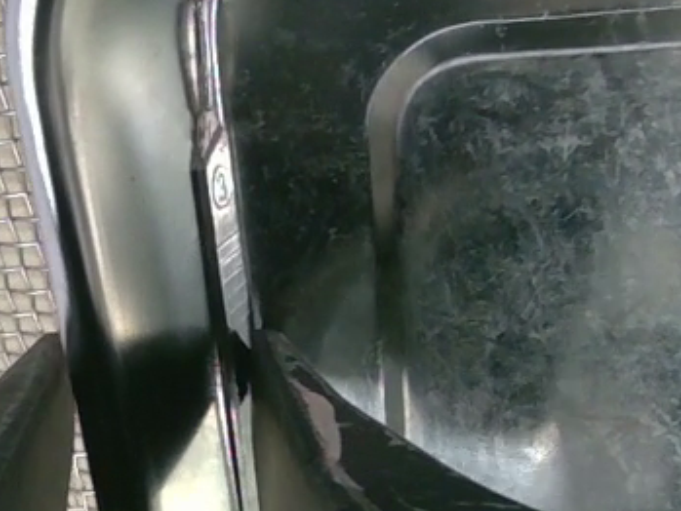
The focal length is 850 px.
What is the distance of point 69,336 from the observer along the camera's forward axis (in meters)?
0.105

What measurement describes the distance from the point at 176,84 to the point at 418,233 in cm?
4.5

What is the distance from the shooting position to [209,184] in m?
0.123

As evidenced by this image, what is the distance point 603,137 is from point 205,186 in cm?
5.6

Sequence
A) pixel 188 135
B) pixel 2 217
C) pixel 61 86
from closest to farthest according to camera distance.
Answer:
pixel 61 86, pixel 188 135, pixel 2 217

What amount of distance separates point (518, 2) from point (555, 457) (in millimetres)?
72

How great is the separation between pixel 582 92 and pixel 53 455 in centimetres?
8.9

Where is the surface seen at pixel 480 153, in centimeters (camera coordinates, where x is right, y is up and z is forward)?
(2.0, 1.5, 13.1)

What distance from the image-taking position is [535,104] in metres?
0.127

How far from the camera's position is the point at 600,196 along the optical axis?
0.428ft

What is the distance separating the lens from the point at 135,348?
111 mm

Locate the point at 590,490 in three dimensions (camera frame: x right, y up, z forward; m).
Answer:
(0.039, -0.038, 0.148)

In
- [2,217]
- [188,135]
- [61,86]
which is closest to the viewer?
[61,86]

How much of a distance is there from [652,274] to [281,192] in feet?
0.182

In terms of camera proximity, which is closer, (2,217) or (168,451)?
(168,451)

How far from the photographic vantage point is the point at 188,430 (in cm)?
12.2

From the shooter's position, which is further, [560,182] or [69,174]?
[560,182]

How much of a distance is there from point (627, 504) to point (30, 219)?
0.384 ft

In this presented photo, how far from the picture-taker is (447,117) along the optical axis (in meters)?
0.129

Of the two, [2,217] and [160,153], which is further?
[2,217]

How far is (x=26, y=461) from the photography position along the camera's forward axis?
0.090 m

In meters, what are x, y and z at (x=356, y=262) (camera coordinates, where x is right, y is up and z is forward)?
(0.002, -0.001, 0.138)

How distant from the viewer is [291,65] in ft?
0.421
